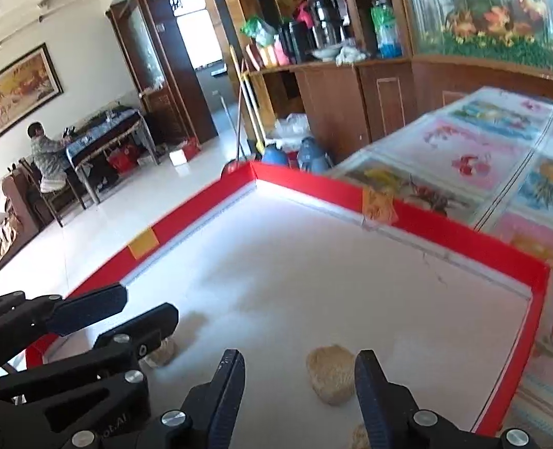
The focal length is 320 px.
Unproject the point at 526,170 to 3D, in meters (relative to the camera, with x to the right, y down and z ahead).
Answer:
(0.248, -0.067, 0.246)

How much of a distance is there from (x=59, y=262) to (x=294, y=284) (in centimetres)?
284.9

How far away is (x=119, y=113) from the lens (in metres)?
3.30

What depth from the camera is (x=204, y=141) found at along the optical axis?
353.0 cm

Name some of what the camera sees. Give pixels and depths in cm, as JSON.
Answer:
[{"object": "mat", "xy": [329, 277], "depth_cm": 19.2}, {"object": "seated person", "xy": [45, 158], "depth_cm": 268.5}, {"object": "tan chunk", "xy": [332, 375], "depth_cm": 12.7}]

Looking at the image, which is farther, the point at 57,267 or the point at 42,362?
the point at 57,267

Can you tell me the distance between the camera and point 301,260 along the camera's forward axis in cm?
21.1

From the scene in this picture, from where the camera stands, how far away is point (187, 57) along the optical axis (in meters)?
3.13

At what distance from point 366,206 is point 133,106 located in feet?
16.27

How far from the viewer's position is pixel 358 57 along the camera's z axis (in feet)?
4.06

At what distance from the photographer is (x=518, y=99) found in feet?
1.35

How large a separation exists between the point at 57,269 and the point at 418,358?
9.271 ft

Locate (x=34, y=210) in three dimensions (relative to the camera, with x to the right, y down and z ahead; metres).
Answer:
(-2.989, -0.318, 3.119)

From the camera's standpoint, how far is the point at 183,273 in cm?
23.2

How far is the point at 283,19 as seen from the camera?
69.41 inches

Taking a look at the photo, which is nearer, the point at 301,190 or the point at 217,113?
the point at 301,190

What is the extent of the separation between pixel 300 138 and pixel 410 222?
5.360ft

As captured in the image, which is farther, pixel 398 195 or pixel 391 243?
pixel 398 195
